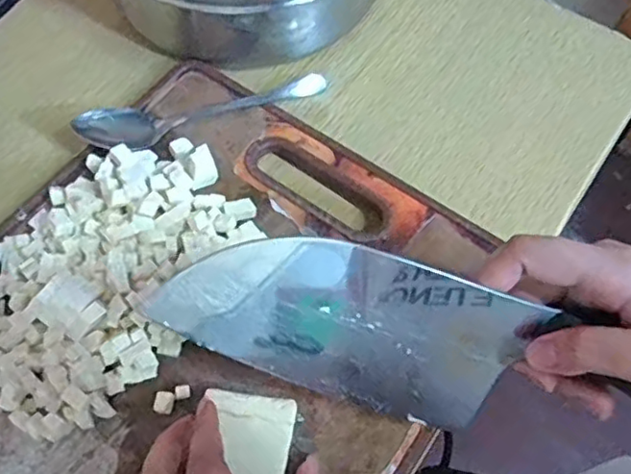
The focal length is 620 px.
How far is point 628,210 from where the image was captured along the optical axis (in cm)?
164.5

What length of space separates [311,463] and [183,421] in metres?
0.072

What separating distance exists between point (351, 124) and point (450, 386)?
23.4 centimetres

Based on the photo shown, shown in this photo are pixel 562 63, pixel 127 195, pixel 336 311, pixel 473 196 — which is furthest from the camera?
pixel 562 63

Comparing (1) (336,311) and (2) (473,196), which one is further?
(2) (473,196)

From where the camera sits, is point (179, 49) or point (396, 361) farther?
point (179, 49)

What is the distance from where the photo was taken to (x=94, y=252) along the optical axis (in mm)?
373

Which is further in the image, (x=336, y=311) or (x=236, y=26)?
(x=236, y=26)

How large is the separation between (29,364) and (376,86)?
0.318 metres

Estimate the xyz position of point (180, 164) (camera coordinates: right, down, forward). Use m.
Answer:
(-0.090, -0.048, 0.411)

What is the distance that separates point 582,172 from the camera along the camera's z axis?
1.481ft

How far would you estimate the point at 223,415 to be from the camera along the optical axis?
0.338 m

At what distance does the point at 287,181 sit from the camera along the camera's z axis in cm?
45.2

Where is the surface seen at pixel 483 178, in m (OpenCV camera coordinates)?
(0.124, -0.043, 0.456)

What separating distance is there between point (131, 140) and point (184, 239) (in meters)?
0.086

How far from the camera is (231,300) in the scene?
11.01 inches

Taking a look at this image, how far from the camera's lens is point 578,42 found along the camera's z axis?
508mm

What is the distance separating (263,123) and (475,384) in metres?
0.244

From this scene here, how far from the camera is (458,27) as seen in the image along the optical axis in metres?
0.520

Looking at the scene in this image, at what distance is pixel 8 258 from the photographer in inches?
15.02

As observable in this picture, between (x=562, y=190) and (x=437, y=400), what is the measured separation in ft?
0.701

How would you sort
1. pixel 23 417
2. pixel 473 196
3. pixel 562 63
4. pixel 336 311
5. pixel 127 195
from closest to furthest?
pixel 336 311
pixel 23 417
pixel 127 195
pixel 473 196
pixel 562 63

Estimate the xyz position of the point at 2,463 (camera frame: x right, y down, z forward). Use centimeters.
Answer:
(-17.3, 12.5, 33.7)
